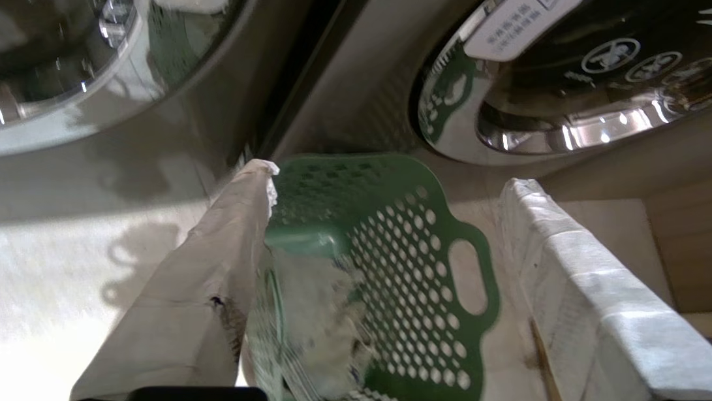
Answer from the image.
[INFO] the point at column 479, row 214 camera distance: 105.9 cm.
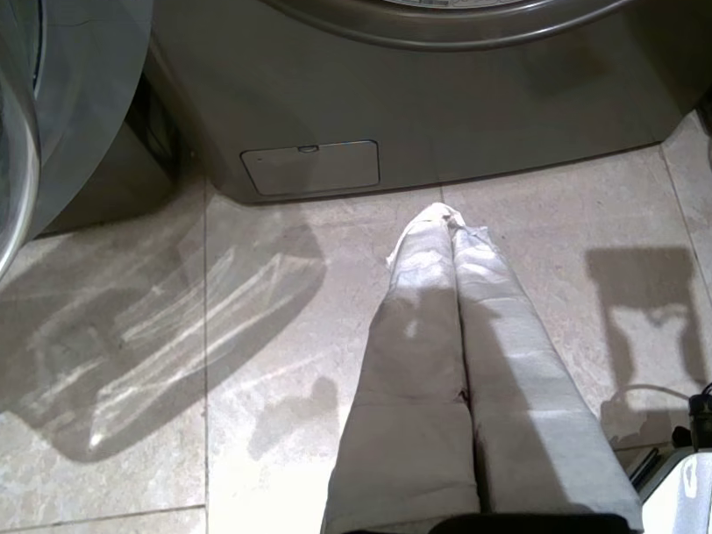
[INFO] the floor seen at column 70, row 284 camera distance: 78.1 cm.
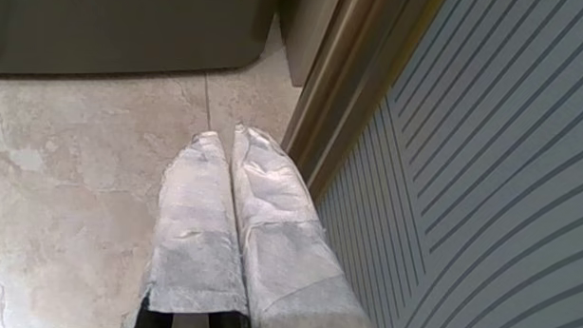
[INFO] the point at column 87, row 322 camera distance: 70.9 cm.
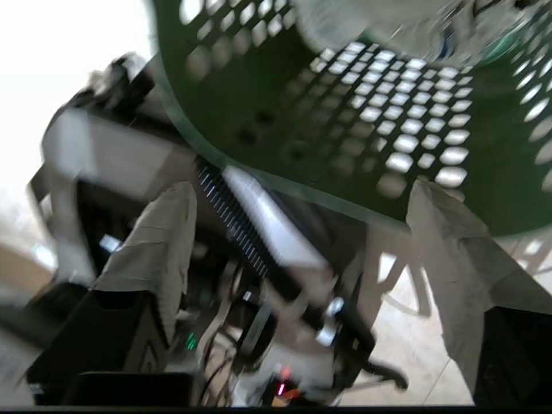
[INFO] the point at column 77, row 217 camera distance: 54.3 cm.
